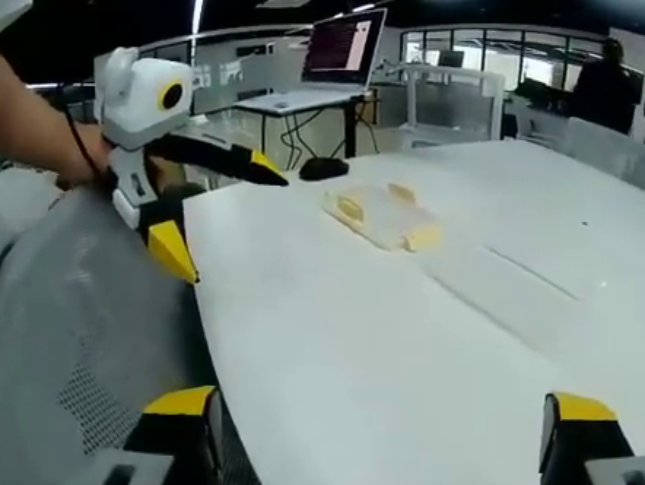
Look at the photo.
[request] Say the depth of the spot at pixel column 476, row 127. Answer in cm.
[reply] 116.2 centimetres
[request] Say the depth of the spot at pixel column 337, row 162. Answer in cm.
[reply] 61.8 centimetres
[request] Say the depth of the spot at pixel column 276, row 421. Answer in cm.
[reply] 19.8 centimetres
[request] Say the depth of the spot at pixel column 575, row 132. Answer in cm.
[reply] 79.9 centimetres
[request] Say the depth of the spot at pixel column 553, row 48. Answer in cm.
[reply] 294.4 centimetres
[request] Say the depth of the spot at pixel column 568, row 332. Answer in cm.
[reply] 22.0 centimetres
